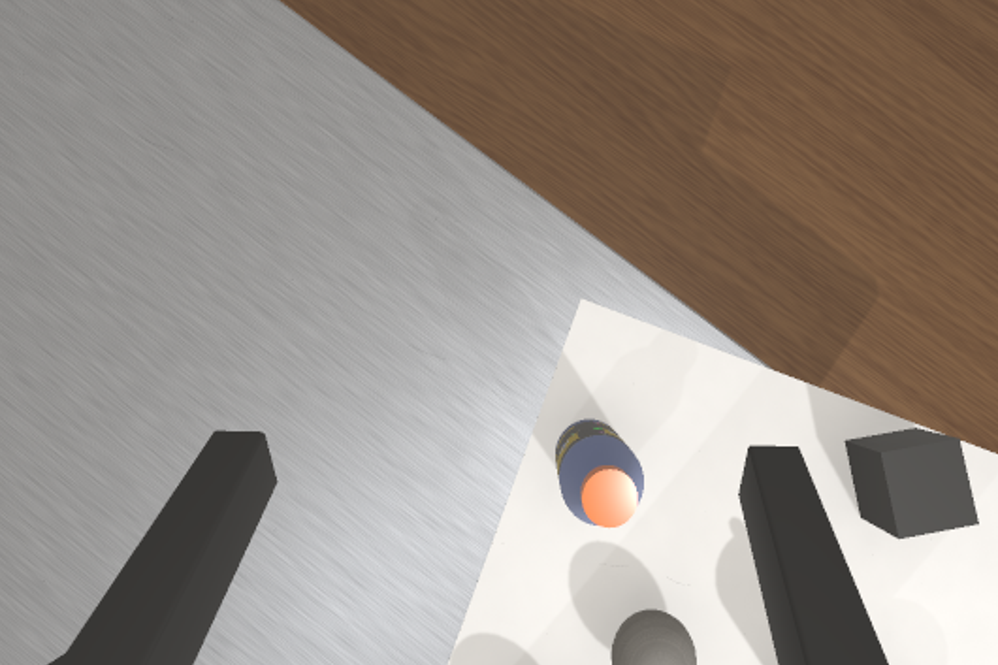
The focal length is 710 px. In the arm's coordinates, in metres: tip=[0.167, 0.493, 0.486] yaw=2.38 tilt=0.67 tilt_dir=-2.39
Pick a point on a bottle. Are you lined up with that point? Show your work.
Bottle: at (597, 473)
Going straight down, the gripper lands at: (527, 366)
Gap right in the image ≈ 0.041 m
Gap up in the image ≈ -0.050 m
Image right, in the arm's axes = (cos(yaw), sin(yaw)) = (cos(2.38), sin(2.38)) = (-0.724, 0.690)
Image up, in the arm's axes = (-sin(yaw), cos(yaw)) = (-0.690, -0.724)
Move = gap right × image right + gap up × image up = 0.041 × (-0.724, 0.690) + (-0.050) × (-0.690, -0.724) = (0.005, 0.064) m
New position = tip + move = (0.167, 0.493) + (0.005, 0.064) = (0.172, 0.557) m
Distance to move = √(0.005² + 0.064²) = 0.064 m
Lined up (within 0.02 m)? 0.064 ≥ 0.02, so no
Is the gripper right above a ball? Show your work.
Ball: at (654, 648)
Going straight down, the gripper lands at: (527, 366)
Gap right in the image ≈ 0.088 m
Gap up in the image ≈ -0.173 m
Image right, in the arm's axes = (cos(yaw), sin(yaw)) = (cos(2.38), sin(2.38)) = (-0.724, 0.690)
Image up, in the arm's axes = (-sin(yaw), cos(yaw)) = (-0.690, -0.724)
Move = gap right × image right + gap up × image up = 0.088 × (-0.724, 0.690) + (-0.173) × (-0.690, -0.724) = (0.056, 0.186) m
New position = tip + move = (0.167, 0.493) + (0.056, 0.186) = (0.223, 0.679) m
Distance to move = √(0.056² + 0.186²) = 0.194 m
Lined up (within 0.02 m)? 0.194 ≥ 0.02, so no
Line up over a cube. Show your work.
Cube: at (912, 483)
Going straight down, the gripper lands at: (527, 366)
Gap right in the image ≈ 0.259 m
Gap up in the image ≈ -0.068 m
Image right, in the arm's axes = (cos(yaw), sin(yaw)) = (cos(2.38), sin(2.38)) = (-0.724, 0.690)
Image up, in the arm's axes = (-sin(yaw), cos(yaw)) = (-0.690, -0.724)
Move = gap right × image right + gap up × image up = 0.259 × (-0.724, 0.690) + (-0.068) × (-0.690, -0.724) = (-0.141, 0.228) m
New position = tip + move = (0.167, 0.493) + (-0.141, 0.228) = (0.026, 0.721) m
Distance to move = √((-0.141)² + 0.228²) = 0.268 m
Already lined up (within 0.02 m)? 0.268 ≥ 0.02, so no
